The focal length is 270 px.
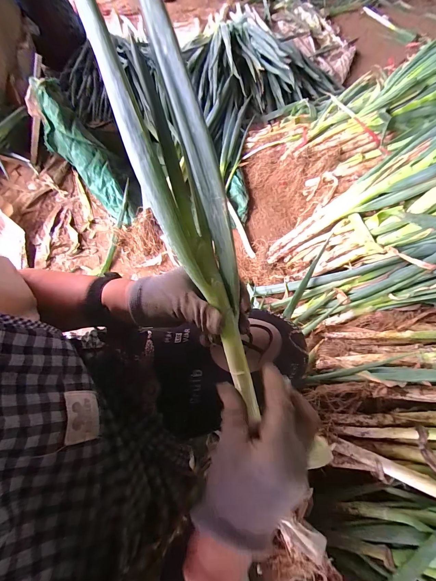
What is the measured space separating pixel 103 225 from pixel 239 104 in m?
0.869

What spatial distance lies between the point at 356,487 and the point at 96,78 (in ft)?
5.510

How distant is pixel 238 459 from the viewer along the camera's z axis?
221mm

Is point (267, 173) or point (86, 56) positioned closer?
point (267, 173)

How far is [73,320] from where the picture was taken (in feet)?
1.175

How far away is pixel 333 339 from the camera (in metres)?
0.673

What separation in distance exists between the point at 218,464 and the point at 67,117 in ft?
3.715

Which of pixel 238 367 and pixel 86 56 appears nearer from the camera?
pixel 238 367

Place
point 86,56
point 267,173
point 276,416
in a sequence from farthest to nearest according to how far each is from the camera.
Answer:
point 86,56, point 267,173, point 276,416

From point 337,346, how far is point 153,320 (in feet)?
1.682

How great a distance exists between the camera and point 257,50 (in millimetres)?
1278

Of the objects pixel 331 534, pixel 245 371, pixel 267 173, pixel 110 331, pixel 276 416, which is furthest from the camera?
pixel 267 173

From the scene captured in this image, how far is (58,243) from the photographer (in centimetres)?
96.1

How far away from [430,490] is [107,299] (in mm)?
589

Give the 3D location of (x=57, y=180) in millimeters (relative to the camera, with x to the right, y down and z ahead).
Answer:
(-627, -429, 1051)

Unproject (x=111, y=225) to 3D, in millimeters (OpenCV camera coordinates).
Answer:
(-405, -247, 1026)

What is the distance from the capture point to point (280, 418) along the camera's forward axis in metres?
0.229

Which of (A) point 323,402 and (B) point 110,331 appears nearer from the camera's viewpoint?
(B) point 110,331

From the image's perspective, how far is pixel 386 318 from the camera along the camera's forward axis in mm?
666

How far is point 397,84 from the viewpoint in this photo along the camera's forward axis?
2.869 feet

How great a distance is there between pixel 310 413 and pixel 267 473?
0.217 feet

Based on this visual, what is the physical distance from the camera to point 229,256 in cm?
28.1

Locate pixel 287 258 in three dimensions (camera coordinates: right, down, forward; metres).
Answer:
(0.226, -0.104, 0.877)
